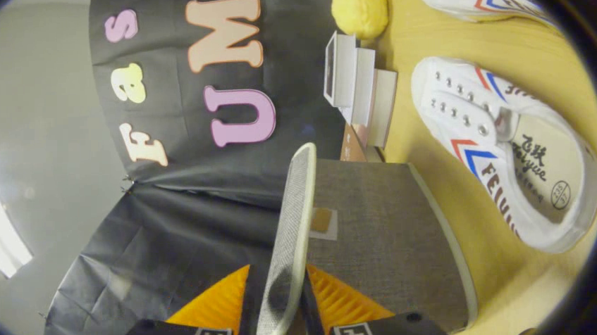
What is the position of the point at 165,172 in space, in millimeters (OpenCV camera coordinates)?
(-846, 26, 1304)

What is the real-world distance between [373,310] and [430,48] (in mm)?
340

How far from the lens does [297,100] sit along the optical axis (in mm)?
952

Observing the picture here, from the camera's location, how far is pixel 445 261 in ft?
0.520

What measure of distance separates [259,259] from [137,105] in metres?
1.117

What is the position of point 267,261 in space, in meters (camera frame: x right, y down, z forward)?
(-0.127, 0.462, 0.909)

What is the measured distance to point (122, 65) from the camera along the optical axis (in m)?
0.836

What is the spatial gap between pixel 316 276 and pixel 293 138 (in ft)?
3.166

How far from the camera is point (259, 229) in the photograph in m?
1.067

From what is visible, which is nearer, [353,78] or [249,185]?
[353,78]

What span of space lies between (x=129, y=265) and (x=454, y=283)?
1188 millimetres

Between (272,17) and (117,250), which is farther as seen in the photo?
(117,250)

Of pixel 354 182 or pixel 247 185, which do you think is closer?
pixel 354 182

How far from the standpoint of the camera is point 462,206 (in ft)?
0.592

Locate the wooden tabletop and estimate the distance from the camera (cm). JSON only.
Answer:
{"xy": [436, 151], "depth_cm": 24.8}

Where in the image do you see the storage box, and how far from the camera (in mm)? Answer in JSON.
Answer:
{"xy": [384, 238], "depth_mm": 186}

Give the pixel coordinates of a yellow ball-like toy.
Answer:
(359,8)

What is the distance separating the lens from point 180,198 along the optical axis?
122.2 cm

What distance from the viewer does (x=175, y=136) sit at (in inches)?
44.11

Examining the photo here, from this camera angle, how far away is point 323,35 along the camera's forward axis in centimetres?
75.1
